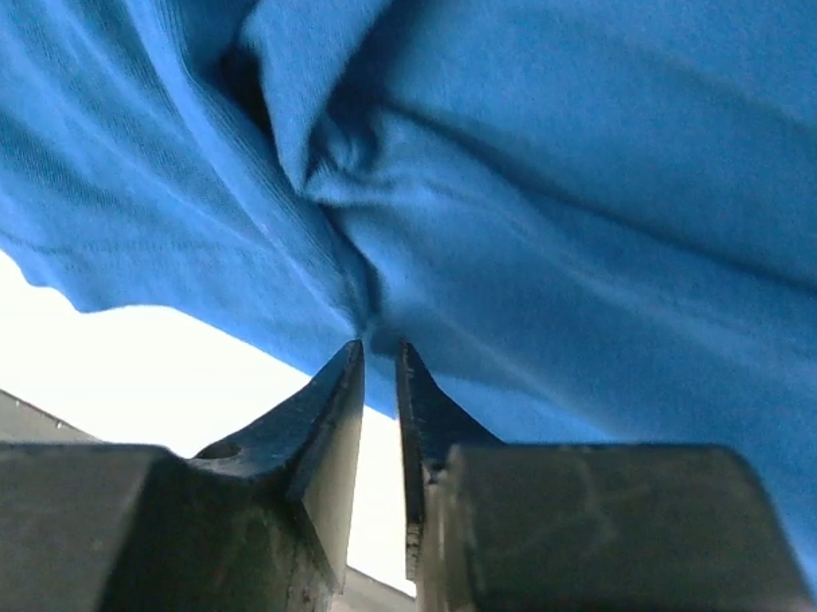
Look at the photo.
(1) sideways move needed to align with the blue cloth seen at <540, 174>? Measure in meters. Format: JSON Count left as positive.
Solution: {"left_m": -0.032}
